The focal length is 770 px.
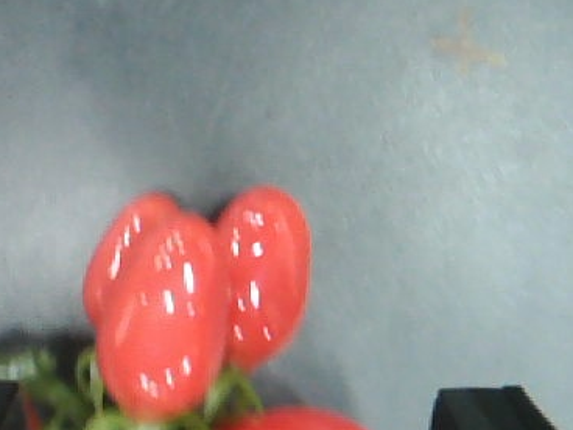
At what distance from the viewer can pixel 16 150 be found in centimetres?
15.9

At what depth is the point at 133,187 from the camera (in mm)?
161

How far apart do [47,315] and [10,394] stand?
5.8cm

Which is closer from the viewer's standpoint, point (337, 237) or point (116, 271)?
point (116, 271)

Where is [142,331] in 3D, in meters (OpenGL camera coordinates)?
(-0.023, -0.019, -0.123)

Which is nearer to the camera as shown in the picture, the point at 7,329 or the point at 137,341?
the point at 137,341

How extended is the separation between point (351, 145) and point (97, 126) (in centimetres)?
5.4

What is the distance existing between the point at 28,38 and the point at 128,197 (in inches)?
1.56

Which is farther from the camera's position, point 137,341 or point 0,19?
point 0,19

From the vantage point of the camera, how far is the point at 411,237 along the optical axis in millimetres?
167

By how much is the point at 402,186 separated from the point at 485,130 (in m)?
0.022

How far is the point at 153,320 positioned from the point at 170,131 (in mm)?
53

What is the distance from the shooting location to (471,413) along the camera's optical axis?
10.4 cm

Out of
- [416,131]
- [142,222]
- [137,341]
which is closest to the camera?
[137,341]

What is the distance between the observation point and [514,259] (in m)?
0.169

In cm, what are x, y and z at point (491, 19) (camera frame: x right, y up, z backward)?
(4.4, 4.2, -17.2)

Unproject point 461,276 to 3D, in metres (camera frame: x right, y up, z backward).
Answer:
(0.037, -0.013, -0.168)

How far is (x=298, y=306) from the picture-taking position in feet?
0.492

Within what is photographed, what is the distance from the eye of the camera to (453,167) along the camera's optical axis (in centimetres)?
16.9

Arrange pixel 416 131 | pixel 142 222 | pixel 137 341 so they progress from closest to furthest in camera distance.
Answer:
pixel 137 341 → pixel 142 222 → pixel 416 131

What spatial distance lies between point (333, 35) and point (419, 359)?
72 millimetres

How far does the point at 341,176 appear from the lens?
0.166 meters

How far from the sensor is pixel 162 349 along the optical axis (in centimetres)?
12.2
